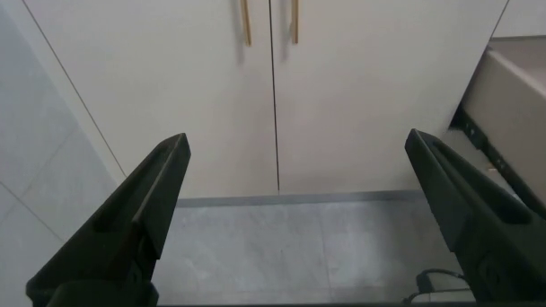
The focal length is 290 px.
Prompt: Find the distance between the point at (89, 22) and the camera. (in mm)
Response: 512mm

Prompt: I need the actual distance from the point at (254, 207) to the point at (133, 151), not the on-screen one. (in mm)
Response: 420mm

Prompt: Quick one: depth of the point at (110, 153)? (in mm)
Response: 733mm

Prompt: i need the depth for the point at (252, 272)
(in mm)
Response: 813mm

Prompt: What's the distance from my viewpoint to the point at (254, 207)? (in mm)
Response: 972mm

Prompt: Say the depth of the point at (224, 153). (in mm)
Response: 739mm

